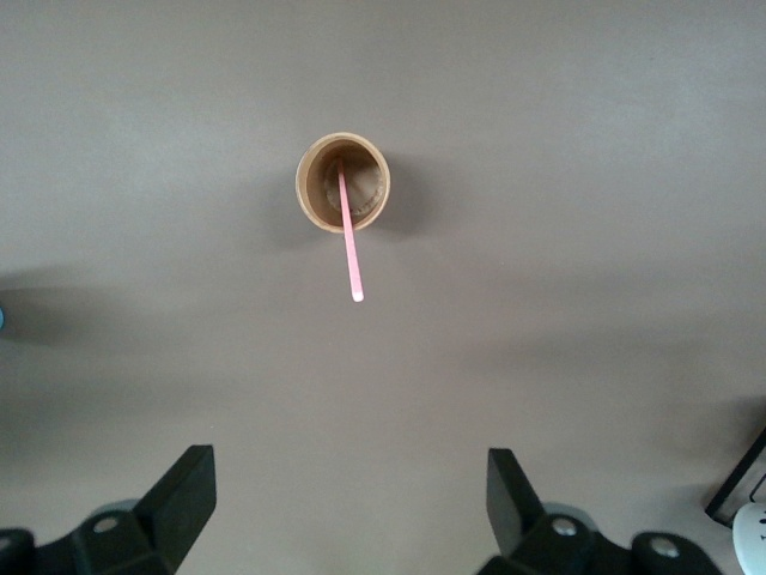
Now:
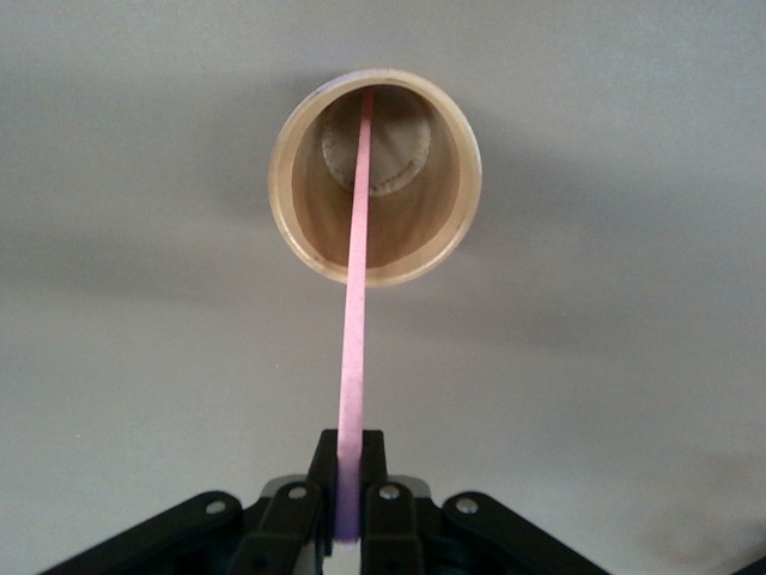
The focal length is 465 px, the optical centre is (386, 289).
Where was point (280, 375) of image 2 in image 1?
[333, 350]
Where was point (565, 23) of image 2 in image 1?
[438, 98]
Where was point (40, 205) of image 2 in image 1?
[181, 269]
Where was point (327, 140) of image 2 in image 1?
[328, 191]
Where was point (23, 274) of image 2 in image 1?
[174, 315]
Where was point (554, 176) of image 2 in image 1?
[463, 178]
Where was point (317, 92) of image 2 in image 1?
[308, 150]
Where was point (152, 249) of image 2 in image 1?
[244, 281]
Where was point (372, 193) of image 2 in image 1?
[360, 213]
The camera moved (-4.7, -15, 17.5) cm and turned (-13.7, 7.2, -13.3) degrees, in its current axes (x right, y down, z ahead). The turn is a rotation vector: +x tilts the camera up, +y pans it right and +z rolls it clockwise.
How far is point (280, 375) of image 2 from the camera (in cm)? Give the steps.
Match in image 1: (333, 350)
Lens distortion: small
With the camera's turn undone = (333, 350) rotated by (13.7, -7.2, 13.3) degrees = (273, 218)
Shift in y = 218 - 375 = -157 px
Pixels from centre = 218 - 289 = -71 px
Depth = (focal length * move down - pixels from centre * move ahead) / shift = (465 * (-15) - (-71) * 17.5) / (-157) = (-6975 - (-1242.5)) / (-157) = -5732.5 / (-157) = 36.5 cm
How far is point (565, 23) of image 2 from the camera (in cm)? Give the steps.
Match in image 1: (438, 98)
Lens distortion: small
With the camera's turn undone = (438, 98) rotated by (13.7, -7.2, 13.3) degrees = (444, -31)
Shift in x = 444 - 565 = -121 px
Pixels from centre = 444 - 386 = 58 px
Depth = (focal length * move right - pixels from centre * move ahead) / shift = (465 * (-4.7) - 58 * 17.5) / (-121) = (-2185.5 - 1015) / (-121) = -3200.5 / (-121) = 26.5 cm
